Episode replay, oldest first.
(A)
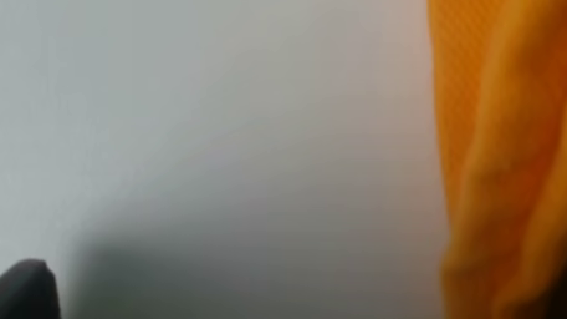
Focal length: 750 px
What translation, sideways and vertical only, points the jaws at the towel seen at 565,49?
right by 1.6 inches; up by 1.5 inches
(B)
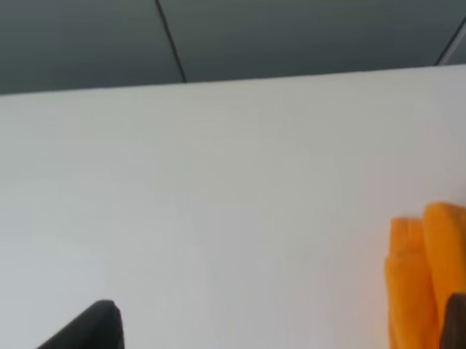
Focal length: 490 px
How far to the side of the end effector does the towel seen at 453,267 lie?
right by 5.7 inches
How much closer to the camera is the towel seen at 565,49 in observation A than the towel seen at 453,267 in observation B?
10.7 inches
